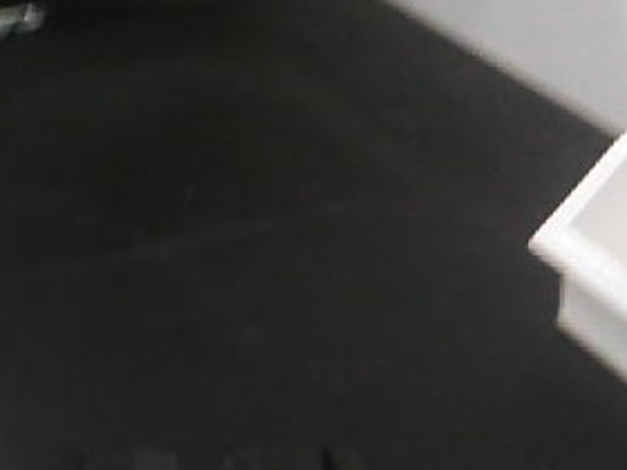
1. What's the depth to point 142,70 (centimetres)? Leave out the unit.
88.6
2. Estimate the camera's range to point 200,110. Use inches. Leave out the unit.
32.8
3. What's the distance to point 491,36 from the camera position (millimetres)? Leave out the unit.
962
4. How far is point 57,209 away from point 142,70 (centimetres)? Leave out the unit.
22.6
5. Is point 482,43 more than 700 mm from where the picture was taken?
Yes
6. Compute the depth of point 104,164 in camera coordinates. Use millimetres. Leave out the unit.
750
